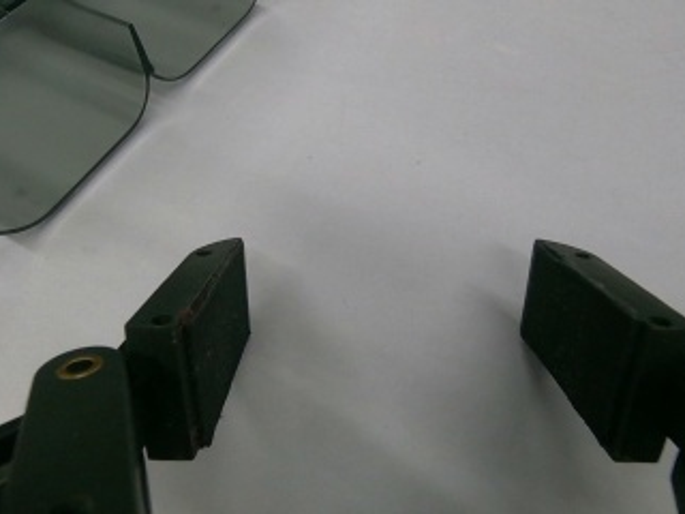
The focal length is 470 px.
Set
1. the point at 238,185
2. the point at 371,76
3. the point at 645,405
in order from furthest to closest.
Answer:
1. the point at 371,76
2. the point at 238,185
3. the point at 645,405

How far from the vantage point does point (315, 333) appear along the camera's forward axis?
0.105m

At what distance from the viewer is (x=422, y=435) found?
0.094m

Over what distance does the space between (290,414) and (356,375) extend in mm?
16

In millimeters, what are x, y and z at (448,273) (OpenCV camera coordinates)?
(26, 4, 112)

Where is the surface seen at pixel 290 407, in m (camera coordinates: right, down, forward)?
(-0.011, 0.032, 0.097)

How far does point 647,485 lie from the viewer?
87mm

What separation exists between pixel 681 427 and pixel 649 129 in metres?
0.104

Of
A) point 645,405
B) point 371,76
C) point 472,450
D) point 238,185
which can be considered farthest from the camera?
point 371,76

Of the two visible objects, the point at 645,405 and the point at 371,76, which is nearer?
the point at 645,405

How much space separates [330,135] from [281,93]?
23mm

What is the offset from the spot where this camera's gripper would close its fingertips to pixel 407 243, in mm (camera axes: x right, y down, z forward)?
(6, -10, 4)

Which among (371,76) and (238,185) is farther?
(371,76)

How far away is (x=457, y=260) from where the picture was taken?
0.373ft

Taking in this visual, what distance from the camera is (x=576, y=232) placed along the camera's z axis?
117mm

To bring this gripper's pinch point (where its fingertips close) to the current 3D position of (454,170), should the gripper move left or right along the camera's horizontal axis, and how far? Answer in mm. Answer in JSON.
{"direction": "right", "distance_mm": 21}

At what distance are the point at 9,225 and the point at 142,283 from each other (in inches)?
1.55

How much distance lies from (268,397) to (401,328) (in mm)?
33

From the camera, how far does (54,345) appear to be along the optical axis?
104mm

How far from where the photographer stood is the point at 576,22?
158 mm

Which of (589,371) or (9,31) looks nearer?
(589,371)

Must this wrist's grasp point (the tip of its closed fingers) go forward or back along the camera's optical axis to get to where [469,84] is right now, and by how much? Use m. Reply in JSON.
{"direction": "forward", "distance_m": 0.031}

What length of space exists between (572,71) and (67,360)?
6.15 inches

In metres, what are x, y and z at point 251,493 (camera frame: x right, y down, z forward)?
(-0.017, 0.046, 0.090)

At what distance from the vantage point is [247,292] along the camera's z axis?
0.353ft

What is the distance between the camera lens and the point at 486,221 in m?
0.119

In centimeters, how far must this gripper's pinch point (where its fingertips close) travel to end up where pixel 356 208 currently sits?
2.2
